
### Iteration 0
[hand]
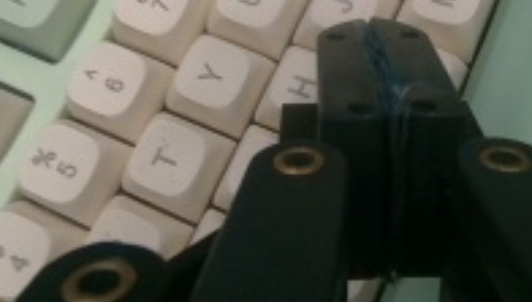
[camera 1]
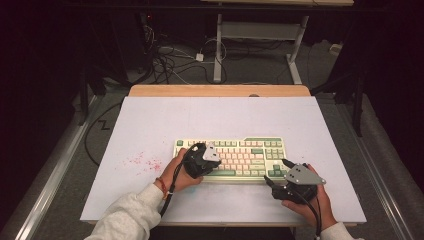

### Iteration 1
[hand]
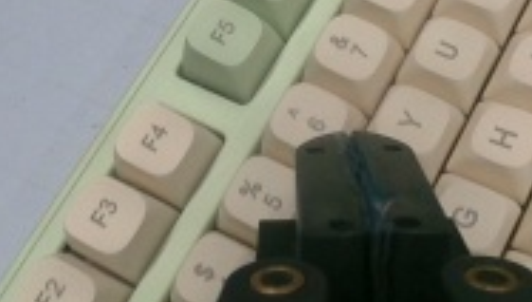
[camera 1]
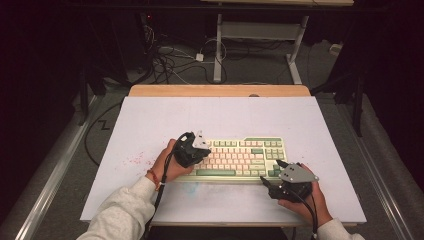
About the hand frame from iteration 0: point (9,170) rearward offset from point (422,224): 44 mm.
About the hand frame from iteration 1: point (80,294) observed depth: 122 mm.
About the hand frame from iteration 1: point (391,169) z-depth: 99 mm.
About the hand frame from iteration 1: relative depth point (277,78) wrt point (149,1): -62 mm.
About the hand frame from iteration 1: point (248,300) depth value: 73 mm.
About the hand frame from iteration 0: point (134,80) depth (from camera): 123 mm.
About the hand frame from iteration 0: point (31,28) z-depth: 129 mm.
